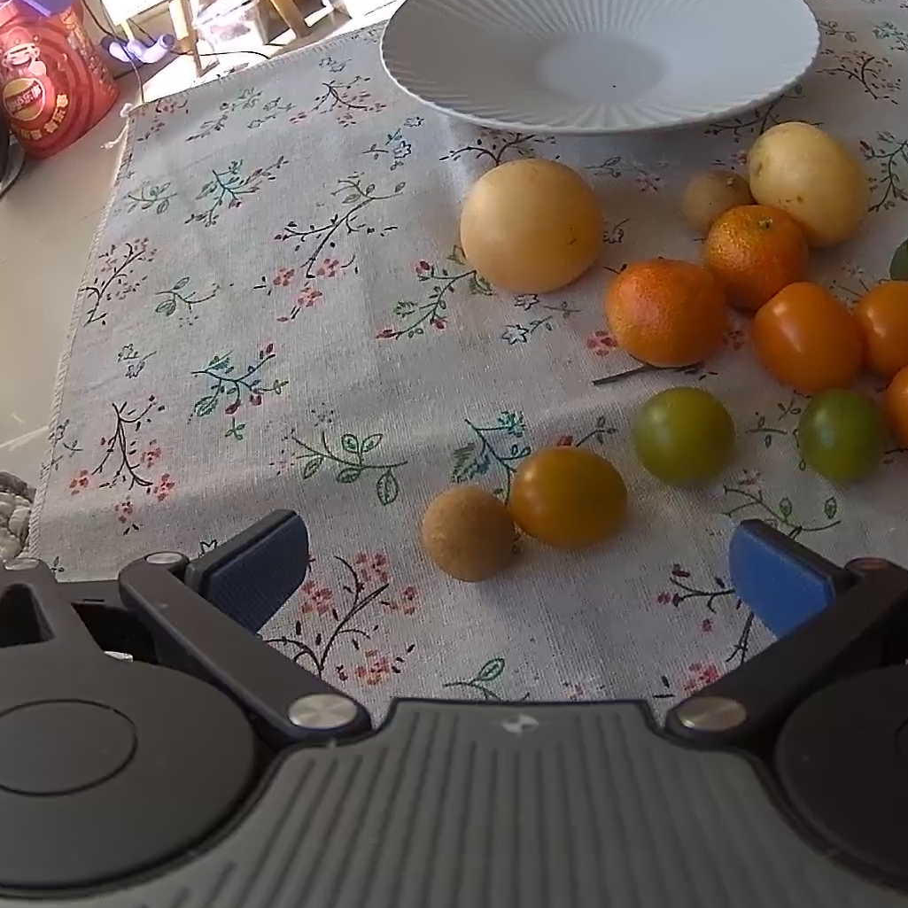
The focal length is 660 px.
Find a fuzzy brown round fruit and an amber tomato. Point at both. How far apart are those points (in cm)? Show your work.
Fuzzy brown round fruit: pixel (469, 531), depth: about 17.0 cm
Amber tomato: pixel (567, 495), depth: about 17.0 cm
Offset in the image plane: about 2.7 cm
Depth offset = 17.0 - 17.0 = 0.0 cm
Distance = sqrt(offset in the image plane^2 + depth offset^2) = sqrt(2.7^2 + 0.0^2) = 2.7 cm
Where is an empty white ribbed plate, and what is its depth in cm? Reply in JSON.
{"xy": [598, 37], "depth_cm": 32.4}
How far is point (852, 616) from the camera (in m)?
0.07
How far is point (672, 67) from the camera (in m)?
0.30
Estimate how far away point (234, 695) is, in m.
0.06
